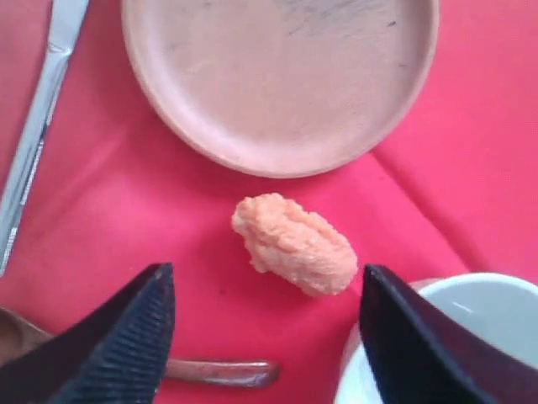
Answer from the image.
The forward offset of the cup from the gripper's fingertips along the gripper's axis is seven centimetres.
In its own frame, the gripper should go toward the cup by eleven centimetres right and five centimetres down.
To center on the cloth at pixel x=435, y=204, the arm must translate right.
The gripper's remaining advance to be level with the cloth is eleven centimetres.
